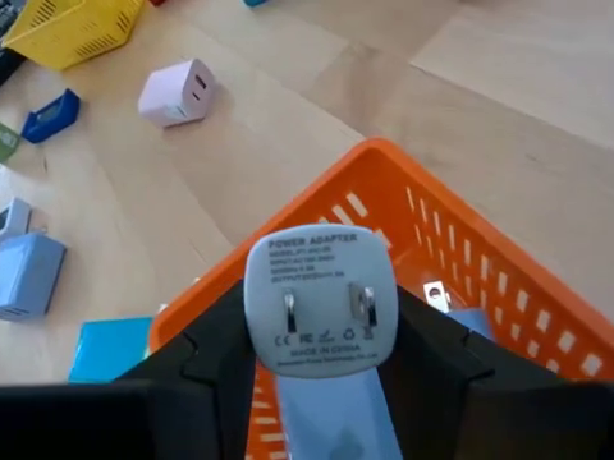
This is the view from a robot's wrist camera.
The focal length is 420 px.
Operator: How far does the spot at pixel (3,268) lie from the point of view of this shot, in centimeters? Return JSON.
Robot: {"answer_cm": 28.2}
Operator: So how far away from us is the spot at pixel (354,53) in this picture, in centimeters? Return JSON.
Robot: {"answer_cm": 25.8}
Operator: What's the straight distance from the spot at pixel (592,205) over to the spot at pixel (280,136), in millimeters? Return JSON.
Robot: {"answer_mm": 161}
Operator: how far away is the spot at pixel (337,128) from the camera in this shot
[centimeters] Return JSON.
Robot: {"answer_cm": 23.6}
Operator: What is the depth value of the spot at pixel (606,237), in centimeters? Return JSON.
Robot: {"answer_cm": 15.5}
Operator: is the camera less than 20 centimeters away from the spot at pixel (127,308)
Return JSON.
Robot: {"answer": false}
